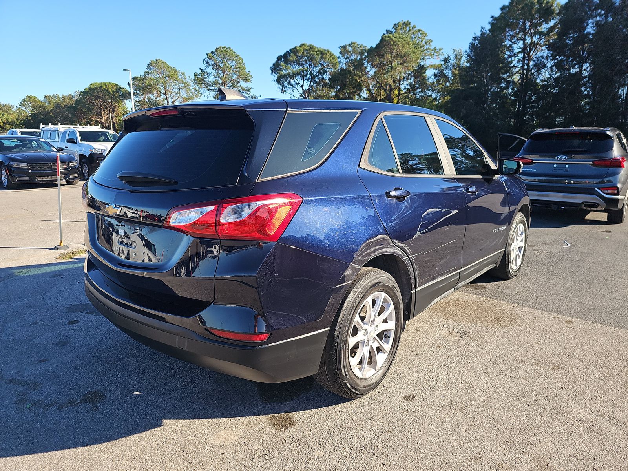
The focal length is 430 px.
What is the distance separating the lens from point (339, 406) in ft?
8.61

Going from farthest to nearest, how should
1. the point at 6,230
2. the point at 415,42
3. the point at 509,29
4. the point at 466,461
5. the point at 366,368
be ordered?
1. the point at 415,42
2. the point at 509,29
3. the point at 6,230
4. the point at 366,368
5. the point at 466,461

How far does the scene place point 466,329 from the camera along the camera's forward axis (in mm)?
3689

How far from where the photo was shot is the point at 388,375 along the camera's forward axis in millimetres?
2971

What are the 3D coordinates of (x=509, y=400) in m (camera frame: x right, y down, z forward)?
(1.22, 1.03, 2.67)

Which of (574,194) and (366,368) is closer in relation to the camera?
(366,368)

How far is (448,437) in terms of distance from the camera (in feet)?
7.64

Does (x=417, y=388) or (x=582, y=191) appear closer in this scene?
(x=417, y=388)

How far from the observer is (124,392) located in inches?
107

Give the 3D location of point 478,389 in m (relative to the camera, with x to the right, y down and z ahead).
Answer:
(1.07, 1.00, 2.79)

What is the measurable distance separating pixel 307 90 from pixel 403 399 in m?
74.1

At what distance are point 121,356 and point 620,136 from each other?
9604mm

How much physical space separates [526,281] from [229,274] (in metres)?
4.09

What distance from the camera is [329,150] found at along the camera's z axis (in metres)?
2.51

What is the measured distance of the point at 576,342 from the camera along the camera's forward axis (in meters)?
3.44

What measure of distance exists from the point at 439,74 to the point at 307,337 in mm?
52827

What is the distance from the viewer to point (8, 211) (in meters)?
9.31

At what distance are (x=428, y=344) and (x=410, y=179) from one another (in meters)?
1.34

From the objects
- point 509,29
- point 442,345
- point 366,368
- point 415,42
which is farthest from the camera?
point 415,42

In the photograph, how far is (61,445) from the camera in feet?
7.39

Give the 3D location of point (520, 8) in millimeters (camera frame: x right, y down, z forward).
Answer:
(17123, -18781, 35406)

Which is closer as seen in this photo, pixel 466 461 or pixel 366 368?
pixel 466 461

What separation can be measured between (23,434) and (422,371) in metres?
2.44
